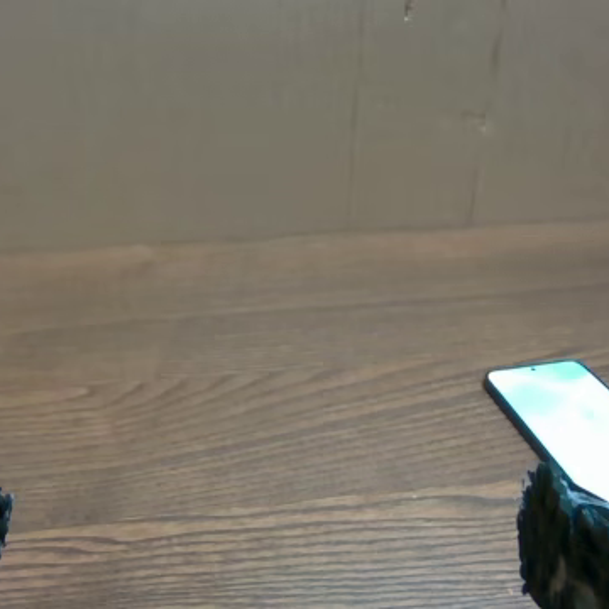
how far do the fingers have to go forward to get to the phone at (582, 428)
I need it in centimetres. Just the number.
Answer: 19.8
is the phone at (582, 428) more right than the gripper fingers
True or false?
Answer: True
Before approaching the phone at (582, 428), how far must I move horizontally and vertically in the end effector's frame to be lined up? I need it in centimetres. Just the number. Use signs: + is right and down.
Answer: (19.2, 14.4)
